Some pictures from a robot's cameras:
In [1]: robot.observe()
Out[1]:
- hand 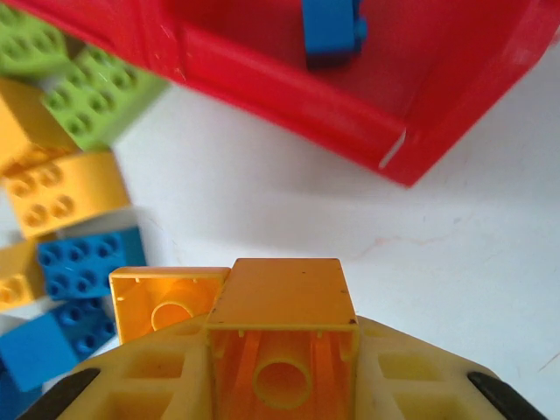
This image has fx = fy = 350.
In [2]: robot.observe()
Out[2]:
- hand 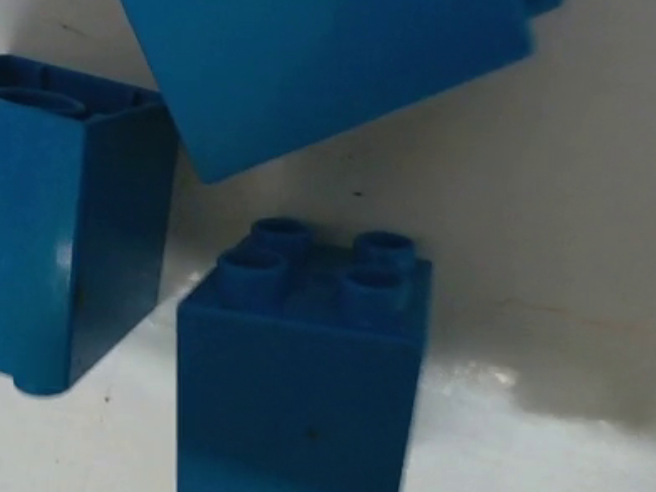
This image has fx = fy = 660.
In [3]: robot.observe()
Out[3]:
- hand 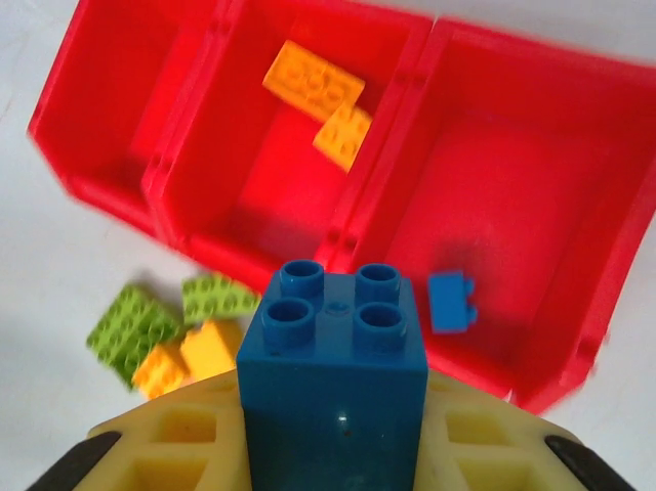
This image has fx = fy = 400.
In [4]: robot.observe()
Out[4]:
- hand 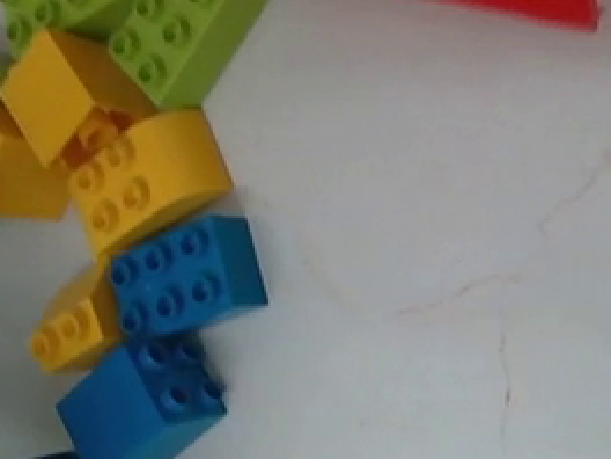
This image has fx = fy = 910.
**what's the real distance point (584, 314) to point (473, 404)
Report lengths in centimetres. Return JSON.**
{"estimate_cm": 4.5}

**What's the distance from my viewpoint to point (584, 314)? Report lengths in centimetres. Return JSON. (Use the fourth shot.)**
{"estimate_cm": 24.9}

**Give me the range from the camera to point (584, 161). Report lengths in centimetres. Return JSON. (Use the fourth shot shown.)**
{"estimate_cm": 25.2}

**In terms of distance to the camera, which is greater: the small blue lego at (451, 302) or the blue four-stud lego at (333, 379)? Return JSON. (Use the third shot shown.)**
{"estimate": "small blue lego"}

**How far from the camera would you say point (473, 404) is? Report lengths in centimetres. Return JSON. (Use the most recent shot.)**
{"estimate_cm": 26.8}

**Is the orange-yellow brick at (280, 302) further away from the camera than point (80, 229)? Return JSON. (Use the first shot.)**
{"estimate": false}

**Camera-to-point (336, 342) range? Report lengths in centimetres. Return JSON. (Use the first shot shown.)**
{"estimate_cm": 7.3}

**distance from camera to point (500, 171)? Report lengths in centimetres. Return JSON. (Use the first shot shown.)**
{"estimate_cm": 16.2}

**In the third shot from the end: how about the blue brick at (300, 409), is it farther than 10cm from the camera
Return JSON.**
{"estimate": false}

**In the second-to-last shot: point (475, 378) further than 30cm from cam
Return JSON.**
{"estimate": false}

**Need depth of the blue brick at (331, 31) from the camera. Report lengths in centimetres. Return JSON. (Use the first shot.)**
{"estimate_cm": 13.3}

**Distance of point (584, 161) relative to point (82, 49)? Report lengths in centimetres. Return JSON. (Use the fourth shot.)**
{"estimate_cm": 18.4}

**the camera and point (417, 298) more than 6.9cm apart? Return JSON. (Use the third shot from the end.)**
{"estimate": true}

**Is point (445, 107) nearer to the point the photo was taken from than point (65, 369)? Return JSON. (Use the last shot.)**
{"estimate": true}

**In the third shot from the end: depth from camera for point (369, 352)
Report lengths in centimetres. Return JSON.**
{"estimate_cm": 8.0}

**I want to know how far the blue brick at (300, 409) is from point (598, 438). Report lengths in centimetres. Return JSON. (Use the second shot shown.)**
{"estimate_cm": 6.0}

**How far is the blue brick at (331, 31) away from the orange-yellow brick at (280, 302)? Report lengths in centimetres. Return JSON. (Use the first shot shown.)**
{"estimate_cm": 10.8}

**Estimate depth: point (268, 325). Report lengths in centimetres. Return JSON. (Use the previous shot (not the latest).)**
{"estimate_cm": 6.6}

